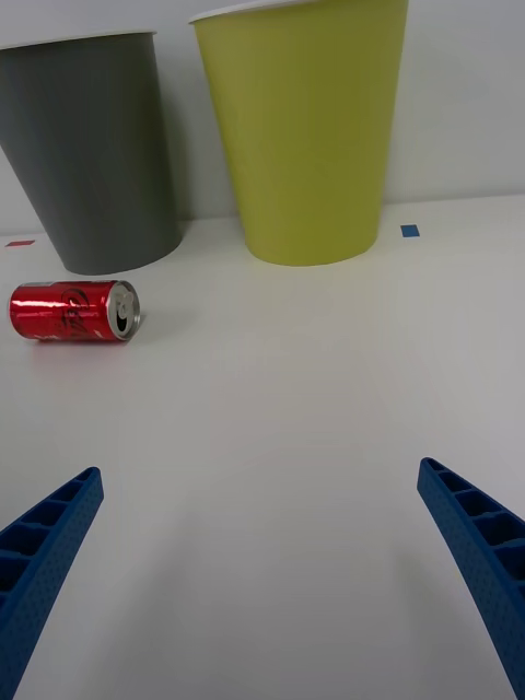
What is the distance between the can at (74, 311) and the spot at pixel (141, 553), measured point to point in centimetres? 21.9 cm
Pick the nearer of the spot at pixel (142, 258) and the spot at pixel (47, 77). the spot at pixel (47, 77)
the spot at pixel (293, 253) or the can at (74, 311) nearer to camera the can at (74, 311)
